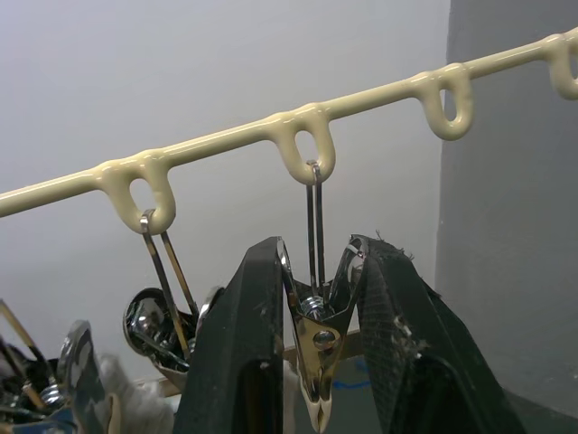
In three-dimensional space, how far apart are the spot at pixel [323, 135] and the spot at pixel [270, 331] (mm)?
70

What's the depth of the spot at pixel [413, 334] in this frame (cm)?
6.3

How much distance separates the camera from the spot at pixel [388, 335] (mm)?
68

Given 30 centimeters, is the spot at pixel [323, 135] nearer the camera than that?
yes

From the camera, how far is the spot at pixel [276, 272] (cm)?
8.2

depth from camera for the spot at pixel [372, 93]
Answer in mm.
109

